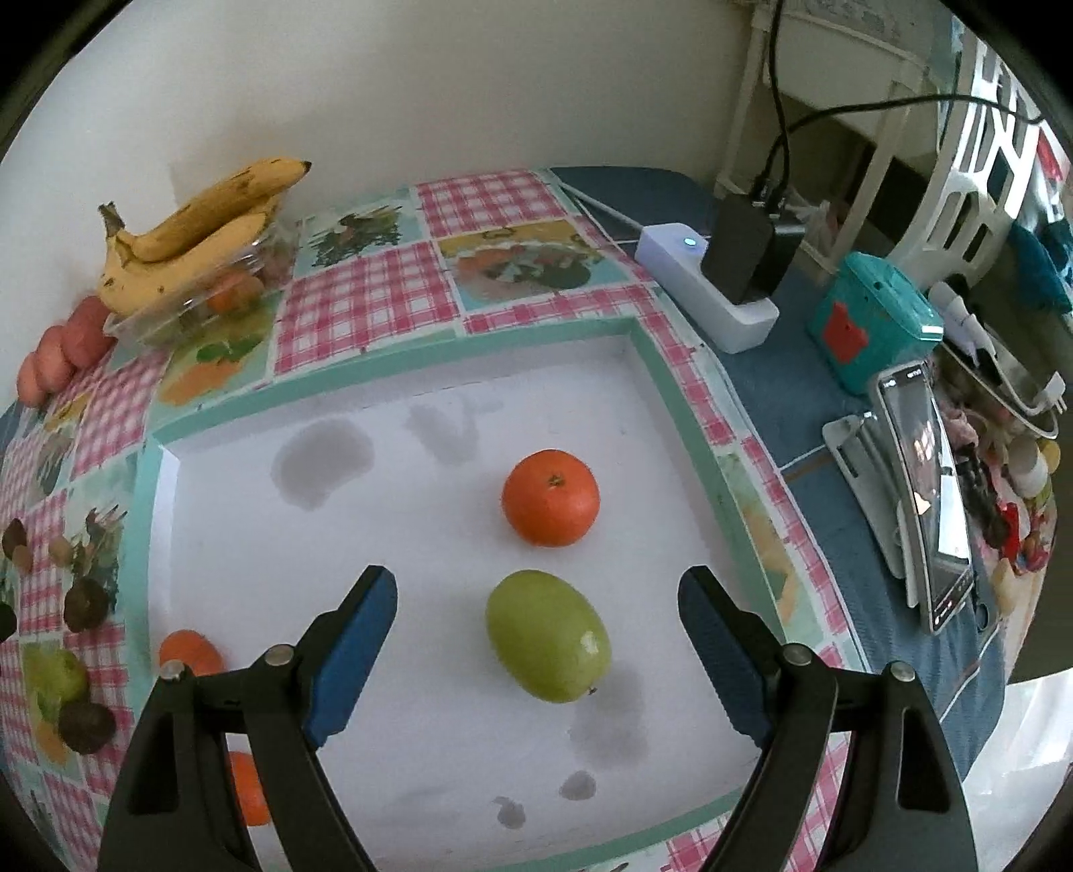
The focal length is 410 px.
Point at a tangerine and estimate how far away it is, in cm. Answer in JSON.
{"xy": [550, 496], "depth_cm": 15.1}
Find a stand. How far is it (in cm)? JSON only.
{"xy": [871, 483], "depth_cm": 19.3}
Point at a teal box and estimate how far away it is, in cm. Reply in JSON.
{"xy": [871, 322], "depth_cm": 19.3}
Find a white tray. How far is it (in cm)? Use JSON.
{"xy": [402, 510], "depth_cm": 17.9}
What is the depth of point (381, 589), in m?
0.10
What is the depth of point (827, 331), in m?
0.24
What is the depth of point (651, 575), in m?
0.17
